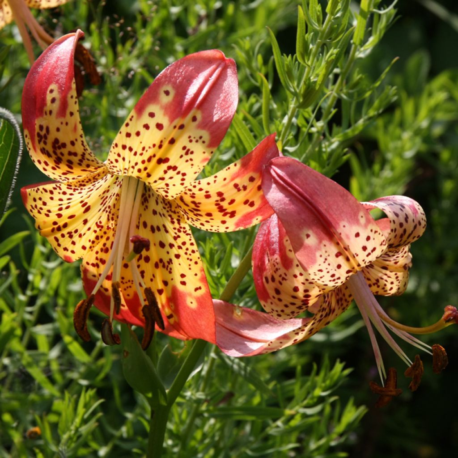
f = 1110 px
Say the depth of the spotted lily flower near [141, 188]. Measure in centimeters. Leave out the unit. 43.5
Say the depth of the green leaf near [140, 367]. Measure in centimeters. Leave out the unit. 40.2
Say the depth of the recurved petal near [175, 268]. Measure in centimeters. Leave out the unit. 42.8
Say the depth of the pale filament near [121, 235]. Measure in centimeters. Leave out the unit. 42.2
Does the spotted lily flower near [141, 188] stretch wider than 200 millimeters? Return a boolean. false
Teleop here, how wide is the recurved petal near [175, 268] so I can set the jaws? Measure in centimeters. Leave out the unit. 2.3
